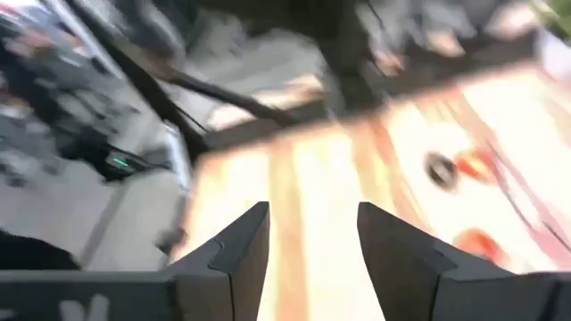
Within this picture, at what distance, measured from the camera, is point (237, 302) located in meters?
0.063

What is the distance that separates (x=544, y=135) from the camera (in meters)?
0.392

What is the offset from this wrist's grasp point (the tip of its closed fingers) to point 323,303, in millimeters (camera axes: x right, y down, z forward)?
(34, 153, 240)

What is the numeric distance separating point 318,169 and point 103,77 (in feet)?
14.419

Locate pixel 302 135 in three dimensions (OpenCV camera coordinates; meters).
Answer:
(0.033, -0.054, 0.585)

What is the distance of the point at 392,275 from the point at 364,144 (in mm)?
446

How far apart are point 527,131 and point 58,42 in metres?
4.339

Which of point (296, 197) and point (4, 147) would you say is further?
point (4, 147)

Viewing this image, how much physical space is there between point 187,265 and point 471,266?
0.196 ft

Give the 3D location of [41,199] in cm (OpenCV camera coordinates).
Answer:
(-225.6, 34.3, 263.7)

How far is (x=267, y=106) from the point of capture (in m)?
0.583

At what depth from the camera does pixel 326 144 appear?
54.2 cm

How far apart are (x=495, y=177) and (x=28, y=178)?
4.039m

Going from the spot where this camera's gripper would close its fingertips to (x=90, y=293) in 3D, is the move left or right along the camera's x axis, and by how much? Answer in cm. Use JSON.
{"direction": "left", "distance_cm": 3.5}

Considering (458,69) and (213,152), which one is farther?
(213,152)

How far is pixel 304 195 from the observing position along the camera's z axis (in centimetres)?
47.6

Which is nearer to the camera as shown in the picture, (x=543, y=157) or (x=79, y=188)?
(x=543, y=157)

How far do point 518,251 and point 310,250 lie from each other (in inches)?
9.46

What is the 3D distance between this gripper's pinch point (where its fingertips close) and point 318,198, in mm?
357

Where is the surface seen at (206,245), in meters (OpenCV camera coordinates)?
(-0.019, 0.020, 0.070)

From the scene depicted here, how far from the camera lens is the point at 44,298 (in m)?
0.036

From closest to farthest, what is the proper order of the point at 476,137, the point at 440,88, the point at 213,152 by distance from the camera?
the point at 476,137 < the point at 440,88 < the point at 213,152

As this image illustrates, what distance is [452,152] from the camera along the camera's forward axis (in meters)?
0.429

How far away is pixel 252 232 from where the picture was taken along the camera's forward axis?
7.8 cm

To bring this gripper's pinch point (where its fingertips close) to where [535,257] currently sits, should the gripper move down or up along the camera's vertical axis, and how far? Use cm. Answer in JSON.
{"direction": "down", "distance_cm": 8.2}

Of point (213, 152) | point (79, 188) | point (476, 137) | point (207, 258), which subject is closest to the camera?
point (207, 258)

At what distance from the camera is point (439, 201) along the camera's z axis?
1.261 feet
